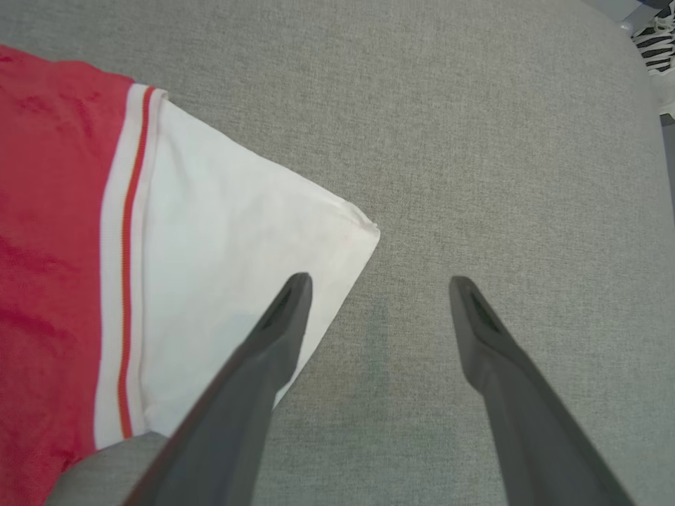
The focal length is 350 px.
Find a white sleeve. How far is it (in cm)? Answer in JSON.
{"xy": [245, 225], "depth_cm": 16.2}
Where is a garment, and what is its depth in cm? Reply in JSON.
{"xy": [102, 215], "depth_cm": 14.5}
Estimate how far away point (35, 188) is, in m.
0.139
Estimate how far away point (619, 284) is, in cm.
22.3
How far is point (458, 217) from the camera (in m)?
0.196
